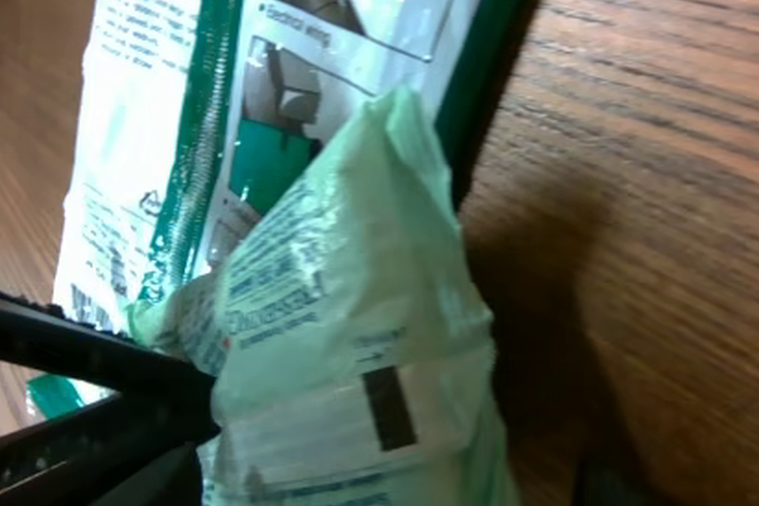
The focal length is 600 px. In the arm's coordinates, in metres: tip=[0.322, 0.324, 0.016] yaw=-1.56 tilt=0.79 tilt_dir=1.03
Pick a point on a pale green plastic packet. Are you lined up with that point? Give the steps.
Pale green plastic packet: at (361, 501)
Where the gripper would land if lowered straight down: (384, 478)
Error right in the picture ~ 0.000 m
Error up in the picture ~ -0.002 m
Picture right, in the arm's axes = (cos(yaw), sin(yaw)) = (cos(-1.56), sin(-1.56)) = (0.011, -1.000)
Picture up, in the arm's axes = (-sin(yaw), cos(yaw)) = (1.000, 0.011)
Move = error right * picture right + error up * picture up = 0.000 * (0.011, -1.000) + (-0.002) * (1.000, 0.011) = (-0.002, 0.000) m
New position = tip + move = (0.322, 0.324) + (-0.002, 0.000) = (0.320, 0.324) m
Distance to move = sqrt((-0.002)**2 + 0.000**2) = 0.002 m
Lined up (within 0.02 m)? 0.002 < 0.02, so yes
